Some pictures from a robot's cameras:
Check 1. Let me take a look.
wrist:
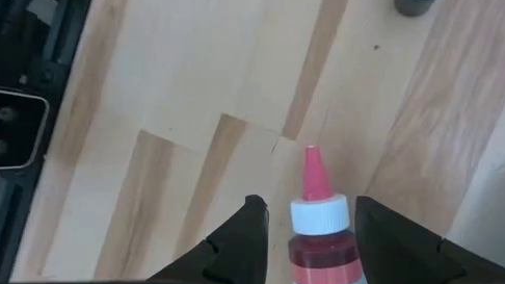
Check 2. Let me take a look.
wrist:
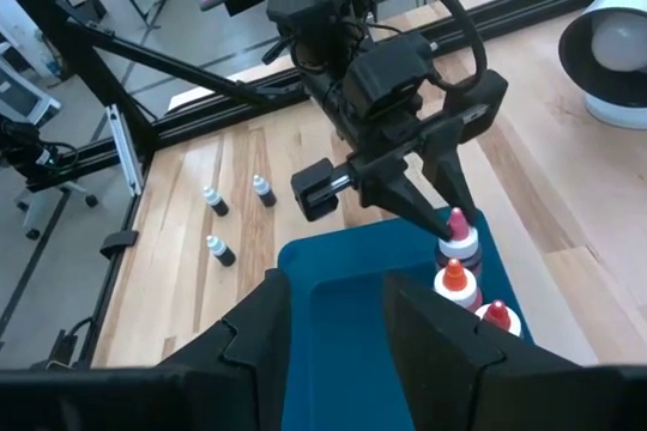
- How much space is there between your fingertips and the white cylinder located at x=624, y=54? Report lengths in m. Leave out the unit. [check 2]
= 0.409
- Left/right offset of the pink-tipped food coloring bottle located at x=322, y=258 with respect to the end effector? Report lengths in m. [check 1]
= 0.007 right
